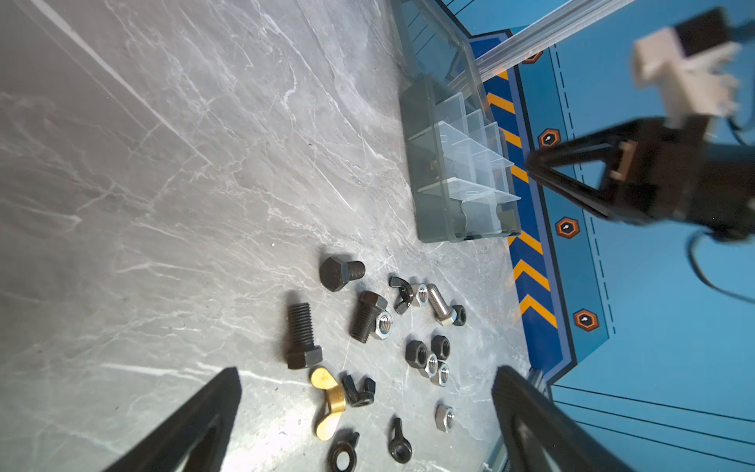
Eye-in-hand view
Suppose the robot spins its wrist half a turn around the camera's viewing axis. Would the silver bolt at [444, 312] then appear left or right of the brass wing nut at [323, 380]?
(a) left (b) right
a
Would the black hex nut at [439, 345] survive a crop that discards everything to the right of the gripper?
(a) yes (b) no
b
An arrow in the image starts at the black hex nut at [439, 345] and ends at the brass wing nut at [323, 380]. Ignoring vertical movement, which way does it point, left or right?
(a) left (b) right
a
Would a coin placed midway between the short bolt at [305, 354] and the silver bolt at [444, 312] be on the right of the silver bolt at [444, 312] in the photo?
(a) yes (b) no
b
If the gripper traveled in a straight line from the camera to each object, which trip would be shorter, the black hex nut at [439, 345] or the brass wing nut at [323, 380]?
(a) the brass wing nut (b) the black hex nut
a
